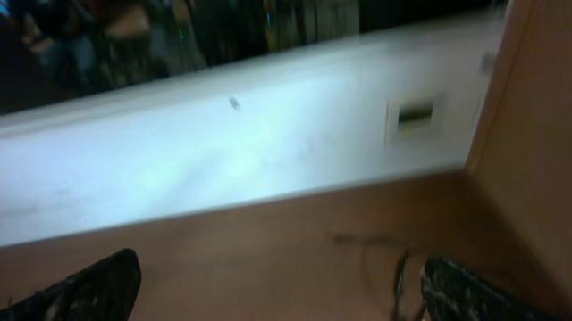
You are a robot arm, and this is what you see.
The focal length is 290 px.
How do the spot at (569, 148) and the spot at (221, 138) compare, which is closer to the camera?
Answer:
The spot at (569, 148)
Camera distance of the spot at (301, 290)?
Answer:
64.4 centimetres
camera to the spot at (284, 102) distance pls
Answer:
66.2 centimetres
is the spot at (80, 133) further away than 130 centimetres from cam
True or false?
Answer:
False
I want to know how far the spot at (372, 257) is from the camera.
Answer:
67.1 centimetres
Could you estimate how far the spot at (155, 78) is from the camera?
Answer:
65.1 centimetres
